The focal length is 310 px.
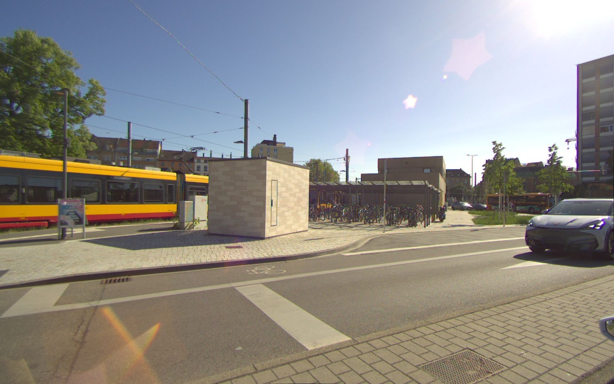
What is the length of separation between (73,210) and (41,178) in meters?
9.51

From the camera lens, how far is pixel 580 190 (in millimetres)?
70608

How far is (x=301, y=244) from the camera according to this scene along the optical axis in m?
9.72

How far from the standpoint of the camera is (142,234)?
36.9 ft

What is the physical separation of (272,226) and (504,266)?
7606 millimetres

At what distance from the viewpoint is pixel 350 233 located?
1274cm

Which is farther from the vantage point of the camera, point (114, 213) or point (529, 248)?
point (114, 213)

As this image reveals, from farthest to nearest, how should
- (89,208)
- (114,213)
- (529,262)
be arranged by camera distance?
(114,213), (89,208), (529,262)

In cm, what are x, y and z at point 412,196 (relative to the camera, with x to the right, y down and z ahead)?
(1199, 25, 3678)

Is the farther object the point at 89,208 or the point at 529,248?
the point at 89,208

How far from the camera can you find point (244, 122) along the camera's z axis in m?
18.7

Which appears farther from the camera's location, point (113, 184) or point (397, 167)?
point (397, 167)

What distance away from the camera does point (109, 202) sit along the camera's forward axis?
17.8 m

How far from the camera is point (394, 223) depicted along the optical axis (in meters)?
18.8

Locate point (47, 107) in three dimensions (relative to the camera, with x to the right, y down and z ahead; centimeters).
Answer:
(-3058, -973, 3678)

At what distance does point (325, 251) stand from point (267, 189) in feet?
12.3

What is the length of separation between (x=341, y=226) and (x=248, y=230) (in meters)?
6.72

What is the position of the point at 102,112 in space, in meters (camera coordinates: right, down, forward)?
(-29.76, -11.30, 45.30)

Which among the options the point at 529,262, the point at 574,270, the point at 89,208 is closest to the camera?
the point at 574,270

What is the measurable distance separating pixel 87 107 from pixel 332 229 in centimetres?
4128

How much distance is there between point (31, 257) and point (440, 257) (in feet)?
31.9

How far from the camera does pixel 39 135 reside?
40.1 metres

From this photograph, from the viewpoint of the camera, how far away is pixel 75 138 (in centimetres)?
4176
